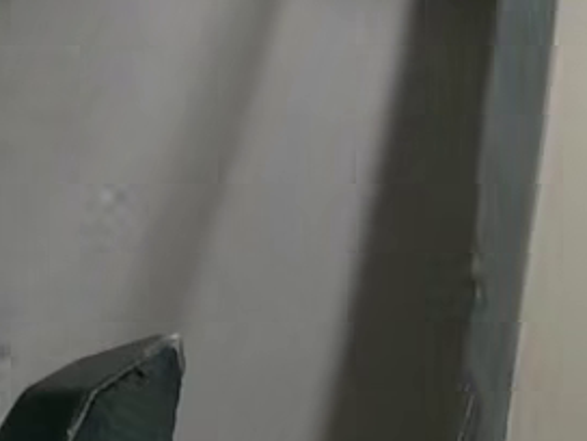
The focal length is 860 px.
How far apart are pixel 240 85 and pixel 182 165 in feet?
0.08

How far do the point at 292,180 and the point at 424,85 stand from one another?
0.121 ft

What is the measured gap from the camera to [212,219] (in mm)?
165

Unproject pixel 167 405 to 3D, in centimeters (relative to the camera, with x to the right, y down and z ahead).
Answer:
(-1.4, 2.1, 9.8)

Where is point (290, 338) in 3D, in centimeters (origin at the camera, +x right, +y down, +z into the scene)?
(0.0, 2.1, 15.2)

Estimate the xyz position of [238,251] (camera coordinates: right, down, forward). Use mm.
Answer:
(-10, 6, 162)

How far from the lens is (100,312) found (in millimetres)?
153

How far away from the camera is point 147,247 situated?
0.16 m

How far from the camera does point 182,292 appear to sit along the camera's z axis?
0.16 metres

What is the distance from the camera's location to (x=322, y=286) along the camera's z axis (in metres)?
0.16

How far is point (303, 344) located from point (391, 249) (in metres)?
0.03

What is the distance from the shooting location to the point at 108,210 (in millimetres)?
163

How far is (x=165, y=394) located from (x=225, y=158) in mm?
82

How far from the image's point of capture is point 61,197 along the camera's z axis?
6.30 inches

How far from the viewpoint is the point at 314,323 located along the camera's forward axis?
15.3 cm

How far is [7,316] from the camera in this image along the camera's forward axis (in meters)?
0.14
